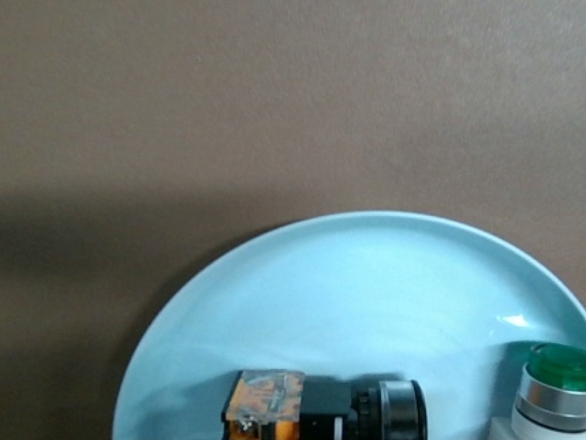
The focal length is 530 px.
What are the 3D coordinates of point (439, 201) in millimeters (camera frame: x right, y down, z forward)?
(52, -7, 185)

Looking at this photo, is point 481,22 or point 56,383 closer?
point 481,22

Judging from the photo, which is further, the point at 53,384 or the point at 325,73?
the point at 53,384

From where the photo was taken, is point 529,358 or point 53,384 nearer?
point 529,358

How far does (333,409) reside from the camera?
6.60 inches

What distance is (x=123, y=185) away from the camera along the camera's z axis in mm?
189

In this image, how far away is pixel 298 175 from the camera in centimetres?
18.6

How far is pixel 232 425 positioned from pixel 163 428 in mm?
43

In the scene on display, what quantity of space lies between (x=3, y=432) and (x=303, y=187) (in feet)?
0.486

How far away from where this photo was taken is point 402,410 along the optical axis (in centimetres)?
17.1

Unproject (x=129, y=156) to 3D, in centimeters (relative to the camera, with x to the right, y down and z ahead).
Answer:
(-5.5, -2.1, 18.8)

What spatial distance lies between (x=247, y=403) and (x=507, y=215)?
11.2 cm

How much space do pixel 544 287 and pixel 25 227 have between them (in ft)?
0.599

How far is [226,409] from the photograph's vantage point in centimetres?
17.2

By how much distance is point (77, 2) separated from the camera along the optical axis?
0.181 m

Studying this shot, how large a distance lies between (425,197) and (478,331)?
0.179 feet

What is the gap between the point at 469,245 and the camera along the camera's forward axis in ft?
0.593

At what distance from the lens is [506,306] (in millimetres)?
186

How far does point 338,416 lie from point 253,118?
10.2 centimetres

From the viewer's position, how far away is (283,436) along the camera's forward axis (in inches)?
6.50

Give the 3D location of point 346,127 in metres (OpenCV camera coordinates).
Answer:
(0.019, -0.031, 0.183)
